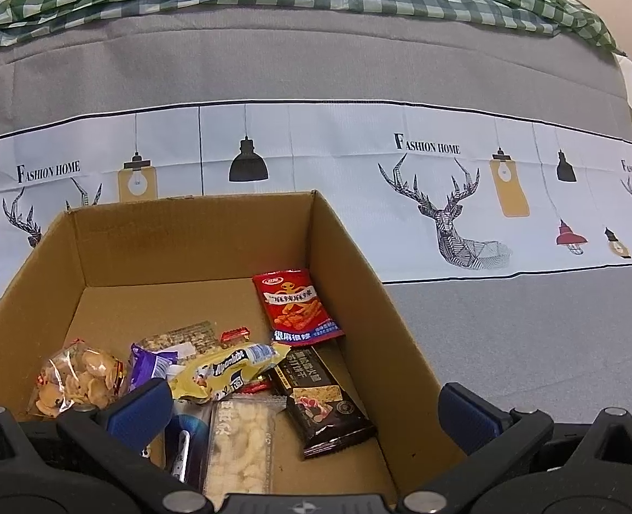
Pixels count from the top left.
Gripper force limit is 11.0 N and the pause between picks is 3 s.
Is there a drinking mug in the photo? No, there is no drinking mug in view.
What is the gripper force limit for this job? 11.0 N
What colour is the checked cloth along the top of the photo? The checked cloth is green and white.
How distant is the spot at x=318, y=397 from the spot at x=236, y=152? Use mm. A rough figure will do. Write numbers in words. four hundred nineteen millimetres
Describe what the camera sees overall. An open cardboard box holds a jumble of wrapped snacks, with the dark gripper fingers at the bottom of the view. Behind the box is grey fabric with a white printed band showing deer and hanging lamps.
